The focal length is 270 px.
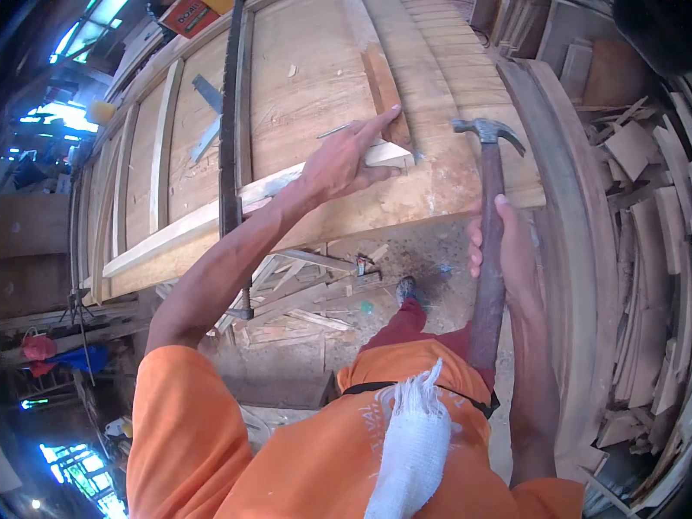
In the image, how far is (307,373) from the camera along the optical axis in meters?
1.621

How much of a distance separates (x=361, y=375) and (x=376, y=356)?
0.052 metres

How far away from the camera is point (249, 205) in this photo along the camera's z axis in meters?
0.430

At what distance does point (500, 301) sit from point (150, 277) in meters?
0.815

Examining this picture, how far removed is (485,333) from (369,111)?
387mm

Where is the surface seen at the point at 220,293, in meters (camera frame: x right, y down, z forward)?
(-0.139, 0.036, 0.271)

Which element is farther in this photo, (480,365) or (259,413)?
(259,413)

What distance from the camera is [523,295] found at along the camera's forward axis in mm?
259

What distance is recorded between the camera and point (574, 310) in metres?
0.868

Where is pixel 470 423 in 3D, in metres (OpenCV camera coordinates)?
(0.201, 0.255, 0.329)

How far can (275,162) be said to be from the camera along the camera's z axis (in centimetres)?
46.0

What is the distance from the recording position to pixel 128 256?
1.909ft

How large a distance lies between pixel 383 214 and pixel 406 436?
314mm

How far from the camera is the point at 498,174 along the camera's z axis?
29.0 centimetres

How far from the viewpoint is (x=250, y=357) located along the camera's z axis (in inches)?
70.94

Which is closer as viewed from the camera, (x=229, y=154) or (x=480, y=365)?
(x=480, y=365)

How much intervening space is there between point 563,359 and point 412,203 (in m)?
1.256

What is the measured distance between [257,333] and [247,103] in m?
1.620

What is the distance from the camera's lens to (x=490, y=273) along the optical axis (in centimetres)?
28.7

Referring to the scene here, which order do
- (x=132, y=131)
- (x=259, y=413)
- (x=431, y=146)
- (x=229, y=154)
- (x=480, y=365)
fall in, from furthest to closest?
(x=259, y=413) → (x=132, y=131) → (x=229, y=154) → (x=431, y=146) → (x=480, y=365)

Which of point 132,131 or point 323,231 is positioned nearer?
point 323,231

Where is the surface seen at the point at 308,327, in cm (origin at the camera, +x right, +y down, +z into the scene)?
(-24.3, 43.5, 165.4)

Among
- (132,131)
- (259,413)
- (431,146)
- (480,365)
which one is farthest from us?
(259,413)
